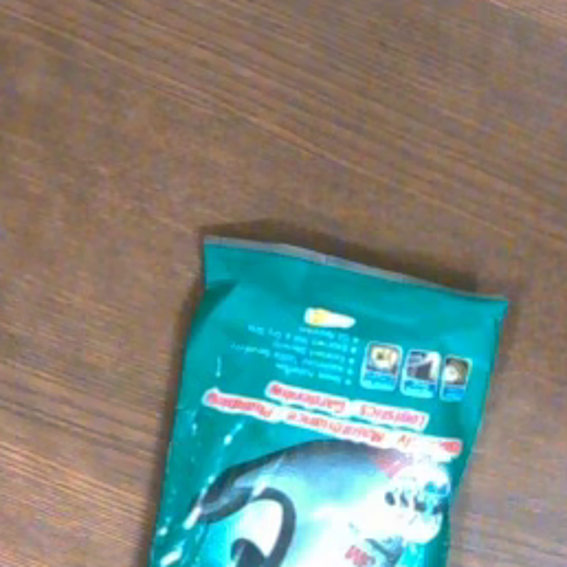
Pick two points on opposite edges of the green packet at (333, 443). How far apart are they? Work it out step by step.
True size ≈ 12.8 cm
Edge pixels: (177, 414), (462, 468)
Apparent size = √((462 - 177)² + (468 - 414)²) = 290 px
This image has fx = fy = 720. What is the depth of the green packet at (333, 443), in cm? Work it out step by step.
Distance from the camera = focal length × true size / apparent size = 720 × 12.8 / 290 = 31.8 cm
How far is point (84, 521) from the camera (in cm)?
32.4
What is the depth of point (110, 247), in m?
0.336
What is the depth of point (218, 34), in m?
0.347
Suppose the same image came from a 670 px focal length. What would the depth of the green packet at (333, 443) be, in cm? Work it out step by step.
Distance from the camera = focal length × true size / apparent size = 670 × 12.8 / 290 = 29.6 cm
